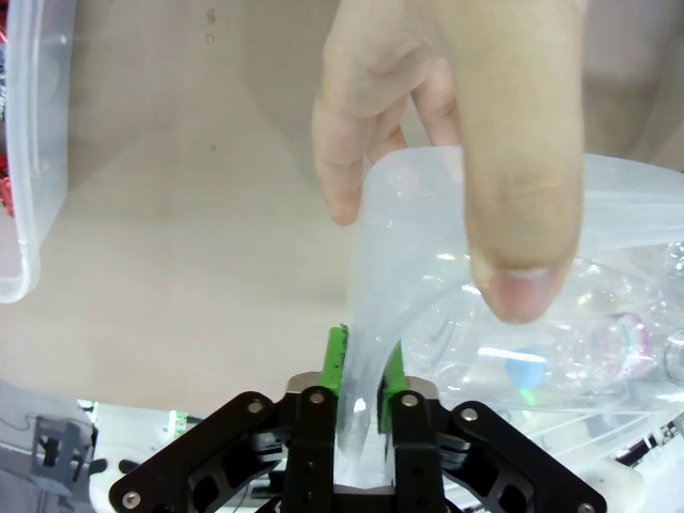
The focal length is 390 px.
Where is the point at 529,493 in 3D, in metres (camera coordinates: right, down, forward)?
(0.044, 0.055, 0.073)

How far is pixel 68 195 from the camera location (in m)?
0.252

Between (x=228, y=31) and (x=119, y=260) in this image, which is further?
(x=119, y=260)

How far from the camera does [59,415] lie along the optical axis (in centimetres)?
182.1

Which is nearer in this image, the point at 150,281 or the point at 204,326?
the point at 150,281

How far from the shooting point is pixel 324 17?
0.702 ft

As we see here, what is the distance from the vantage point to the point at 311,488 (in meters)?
0.074

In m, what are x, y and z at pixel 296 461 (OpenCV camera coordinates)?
(-0.011, 0.046, 0.082)

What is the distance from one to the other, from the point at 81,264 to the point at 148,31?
20.5 cm

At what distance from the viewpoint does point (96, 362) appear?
0.360m

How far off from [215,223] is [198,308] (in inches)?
3.60

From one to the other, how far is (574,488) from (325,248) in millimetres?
267

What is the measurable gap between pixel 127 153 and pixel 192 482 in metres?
0.245

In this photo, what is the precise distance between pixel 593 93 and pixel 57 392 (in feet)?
2.219

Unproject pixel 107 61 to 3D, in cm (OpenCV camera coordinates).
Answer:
(-15.8, -13.5, 20.2)

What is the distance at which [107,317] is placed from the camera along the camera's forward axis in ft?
1.070

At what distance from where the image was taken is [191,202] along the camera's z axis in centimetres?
27.6

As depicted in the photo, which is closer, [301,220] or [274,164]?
[274,164]

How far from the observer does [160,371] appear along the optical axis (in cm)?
37.9

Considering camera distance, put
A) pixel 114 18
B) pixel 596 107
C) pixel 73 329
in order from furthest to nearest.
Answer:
pixel 73 329 > pixel 596 107 > pixel 114 18

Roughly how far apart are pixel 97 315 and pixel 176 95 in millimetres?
228

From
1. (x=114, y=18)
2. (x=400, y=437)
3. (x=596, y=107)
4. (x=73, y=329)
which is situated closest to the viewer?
(x=400, y=437)

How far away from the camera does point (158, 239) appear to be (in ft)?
0.949
